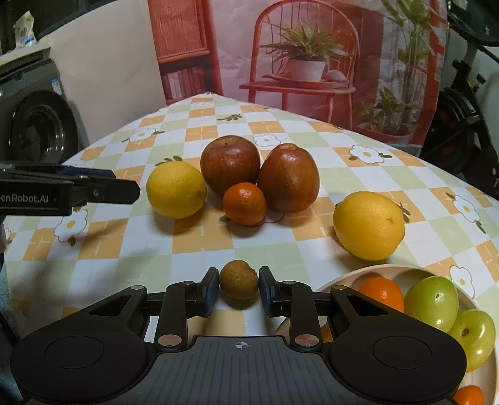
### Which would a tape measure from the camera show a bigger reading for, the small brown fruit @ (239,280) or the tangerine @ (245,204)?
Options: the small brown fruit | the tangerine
the tangerine

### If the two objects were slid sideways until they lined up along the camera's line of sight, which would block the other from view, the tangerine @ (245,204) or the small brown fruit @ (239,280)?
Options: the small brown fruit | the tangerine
the small brown fruit

